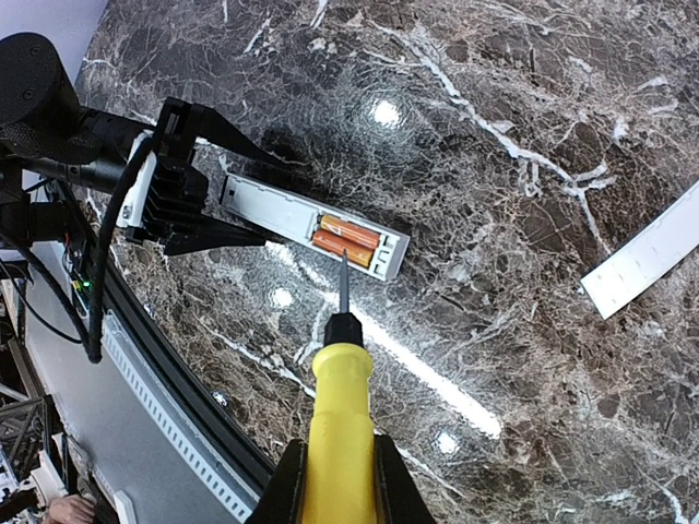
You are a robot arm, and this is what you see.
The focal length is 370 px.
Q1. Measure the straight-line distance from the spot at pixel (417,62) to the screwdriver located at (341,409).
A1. roughly 8.9 in

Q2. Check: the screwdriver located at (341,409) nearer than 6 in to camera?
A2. yes

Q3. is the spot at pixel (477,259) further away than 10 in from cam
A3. no

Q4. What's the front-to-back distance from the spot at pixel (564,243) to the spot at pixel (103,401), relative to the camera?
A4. Roughly 11.4 in.

